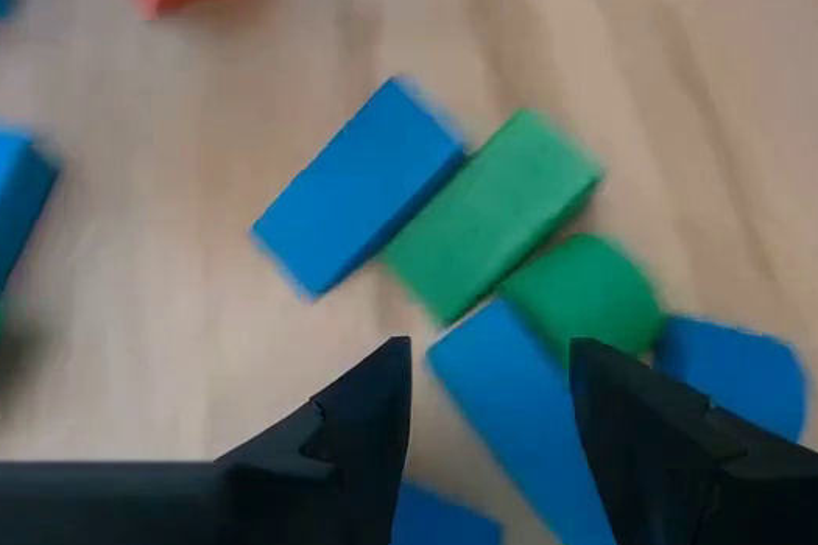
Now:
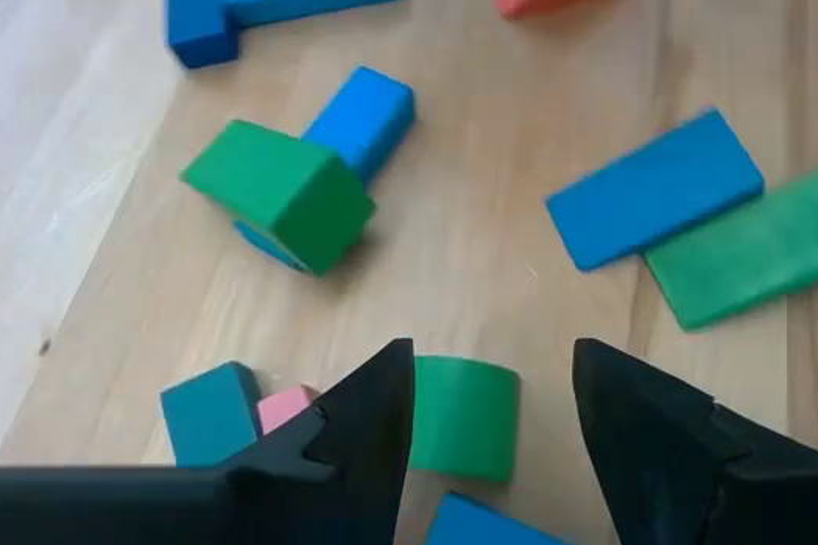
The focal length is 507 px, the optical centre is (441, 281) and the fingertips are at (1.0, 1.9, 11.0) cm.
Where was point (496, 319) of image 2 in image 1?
[224, 391]
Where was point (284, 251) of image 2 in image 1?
out of view
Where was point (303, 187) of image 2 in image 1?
out of view
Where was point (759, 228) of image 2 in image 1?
[480, 193]
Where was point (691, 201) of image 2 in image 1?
[400, 185]
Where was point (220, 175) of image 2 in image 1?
out of view
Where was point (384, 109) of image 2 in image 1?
out of view
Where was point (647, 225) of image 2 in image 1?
[366, 223]
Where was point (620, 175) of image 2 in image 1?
[320, 177]
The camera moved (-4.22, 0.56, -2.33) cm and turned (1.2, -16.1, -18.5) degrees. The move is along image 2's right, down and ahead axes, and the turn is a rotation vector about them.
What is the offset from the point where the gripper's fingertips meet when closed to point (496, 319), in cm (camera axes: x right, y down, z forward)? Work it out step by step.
In image 1: (224, 391)
Lens distortion: small
Without the rotation = (224, 391) rotated by (-1.2, 16.1, 18.5) degrees = (353, 346)
Shift in x = 353 − 496 = -143 px
Pixels from centre = 353 − 441 = -88 px
Depth = (focal length × move right − pixels from centre × move ahead) ÷ shift = (507 × (-4.22) − (-88) × (-2.33)) ÷ (-143) = (-2139.54 − 205.04) ÷ (-143) = -2344.58 ÷ (-143) = 16.4 cm
Right of the camera = (x − centre x) × depth ÷ focal length = (496 − 441) × 16.4 ÷ 507 = 1.8 cm
Down from the camera = (y − centre y) × depth ÷ focal length = (319 − 281) × 16.4 ÷ 507 = 1.2 cm
From the fingertips = (right, down, depth) − fingertips = (1.8, 1.2, 16.4) − (1.0, 1.9, 11.0) = (0.8, -0.7, 5.4) cm
Would closing now pinch that exact spot? no
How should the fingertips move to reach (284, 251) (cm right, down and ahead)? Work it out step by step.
In image 1: out of view, so can't triangulate
Estimated depth ≈ 14.9 cm
Right of the camera = (x − centre x) × depth ÷ focal length = (284 − 441) × 14.9 ÷ 507 = -4.6 cm
Down from the camera = (y − centre y) × depth ÷ focal length = (251 − 281) × 14.9 ÷ 507 = -0.9 cm
From the fingertips = (right, down, depth) − fingertips = (-4.6, -0.9, 14.9) − (1.0, 1.9, 11.0) = (-5.6, -2.8, 3.9) cm
Would closing now pinch that exact spot? no
